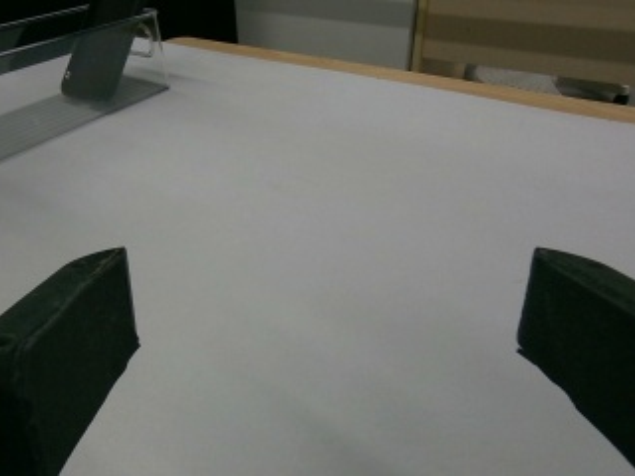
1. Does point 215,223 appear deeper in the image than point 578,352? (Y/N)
Y.
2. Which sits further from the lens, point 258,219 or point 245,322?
point 258,219
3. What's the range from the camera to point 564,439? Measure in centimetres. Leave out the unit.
15.7
